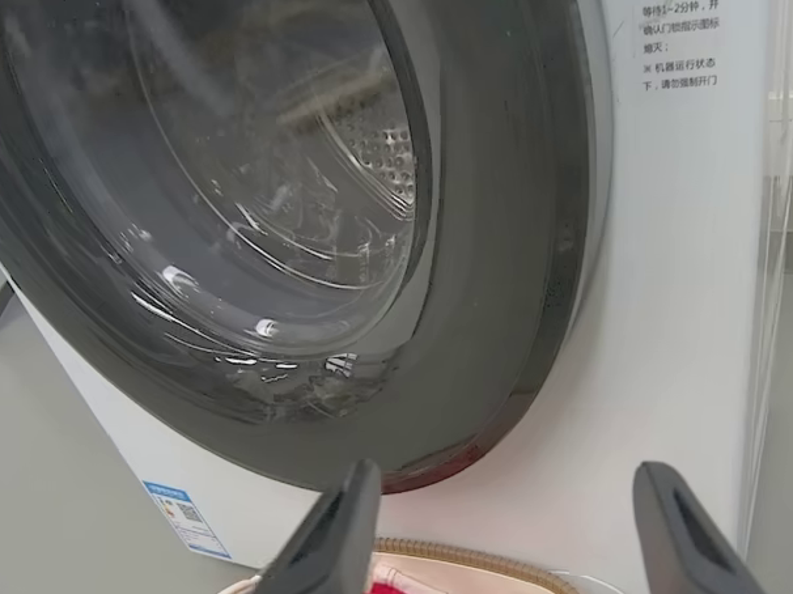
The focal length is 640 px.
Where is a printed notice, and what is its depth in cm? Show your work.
Location: (679, 15)
Edges: (636, 24), (720, 24)
Apparent size = 720 - 636 = 84 px
True size: about 3.1 cm
Distance = focal length * true size / apparent size = 640 * 3.1 / 84 = 23.6 cm
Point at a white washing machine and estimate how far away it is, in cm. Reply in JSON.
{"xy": [203, 143], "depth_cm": 44.7}
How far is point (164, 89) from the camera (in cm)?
44.0
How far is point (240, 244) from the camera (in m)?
0.479
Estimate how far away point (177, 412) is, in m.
0.477
